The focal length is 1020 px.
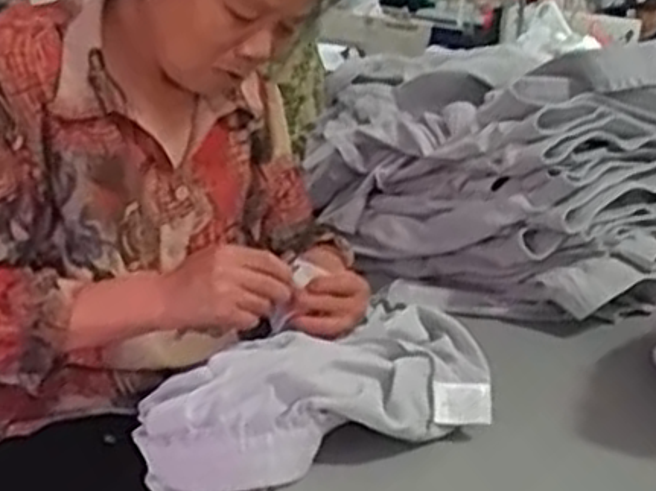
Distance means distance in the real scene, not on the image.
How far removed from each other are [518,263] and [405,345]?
293mm

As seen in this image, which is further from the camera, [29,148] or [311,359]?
[29,148]

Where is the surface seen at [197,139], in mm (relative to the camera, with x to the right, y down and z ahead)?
(-135, -110, 1078)

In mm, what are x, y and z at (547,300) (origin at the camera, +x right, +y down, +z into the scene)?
(247, 62, 1139)

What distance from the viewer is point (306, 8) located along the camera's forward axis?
983 millimetres

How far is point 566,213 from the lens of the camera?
109.9 centimetres

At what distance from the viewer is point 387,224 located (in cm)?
124.7

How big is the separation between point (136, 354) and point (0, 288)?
163 millimetres

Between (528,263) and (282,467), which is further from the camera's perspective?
(528,263)

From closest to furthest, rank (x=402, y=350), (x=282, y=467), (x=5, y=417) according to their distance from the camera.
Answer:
(x=282, y=467), (x=402, y=350), (x=5, y=417)

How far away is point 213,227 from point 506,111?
367 mm

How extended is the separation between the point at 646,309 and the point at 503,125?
278mm

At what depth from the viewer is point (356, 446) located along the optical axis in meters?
0.851

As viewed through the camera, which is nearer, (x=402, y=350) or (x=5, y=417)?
(x=402, y=350)

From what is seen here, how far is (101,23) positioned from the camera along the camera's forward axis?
100.9cm

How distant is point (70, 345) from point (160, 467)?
0.522 feet

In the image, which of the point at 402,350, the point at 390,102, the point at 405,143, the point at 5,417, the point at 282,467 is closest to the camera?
the point at 282,467

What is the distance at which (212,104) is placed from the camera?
1.078 metres

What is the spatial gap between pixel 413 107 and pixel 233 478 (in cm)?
70.9

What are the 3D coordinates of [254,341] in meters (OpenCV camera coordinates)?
(-0.065, 0.086, 0.926)

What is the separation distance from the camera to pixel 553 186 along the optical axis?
110.8 centimetres

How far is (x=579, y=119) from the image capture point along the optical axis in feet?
3.878

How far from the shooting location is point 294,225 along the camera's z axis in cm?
117.0
